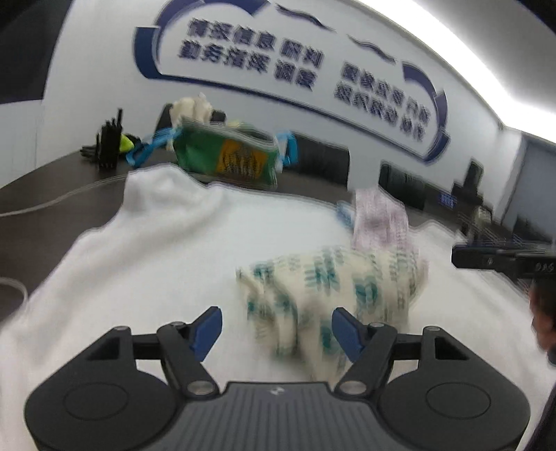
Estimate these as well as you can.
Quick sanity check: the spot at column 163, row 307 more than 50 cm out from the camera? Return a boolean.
false
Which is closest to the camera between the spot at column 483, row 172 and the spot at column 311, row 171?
From the camera's viewpoint, the closer of the spot at column 483, row 172 and the spot at column 311, row 171 is the spot at column 311, row 171.
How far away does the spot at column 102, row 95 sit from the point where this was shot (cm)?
From where the picture was taken, the spot at column 102, row 95 is about 180.9 cm away.
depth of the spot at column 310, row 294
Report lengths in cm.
The distance between the lens and the spot at column 310, row 294 is 19.2 cm.
